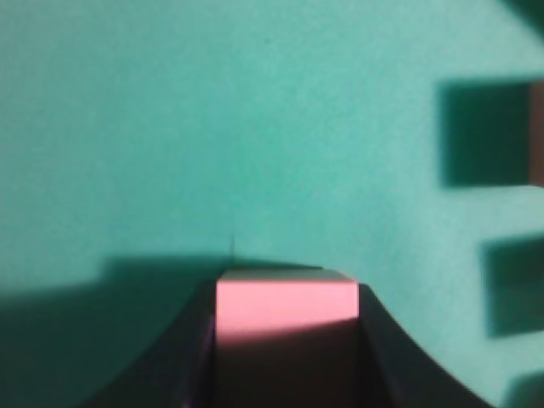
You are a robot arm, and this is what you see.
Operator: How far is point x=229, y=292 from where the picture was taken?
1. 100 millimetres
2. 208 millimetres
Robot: 1
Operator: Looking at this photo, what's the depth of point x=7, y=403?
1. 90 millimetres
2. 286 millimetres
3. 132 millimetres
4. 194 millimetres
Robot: 3
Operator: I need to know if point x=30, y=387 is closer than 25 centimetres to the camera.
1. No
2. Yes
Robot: 2
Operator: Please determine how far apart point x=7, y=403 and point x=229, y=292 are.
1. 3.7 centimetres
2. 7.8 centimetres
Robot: 2
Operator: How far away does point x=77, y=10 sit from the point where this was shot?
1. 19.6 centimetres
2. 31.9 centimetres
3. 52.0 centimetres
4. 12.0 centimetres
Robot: 4
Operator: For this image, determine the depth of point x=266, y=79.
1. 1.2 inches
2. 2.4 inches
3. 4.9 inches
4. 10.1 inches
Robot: 3
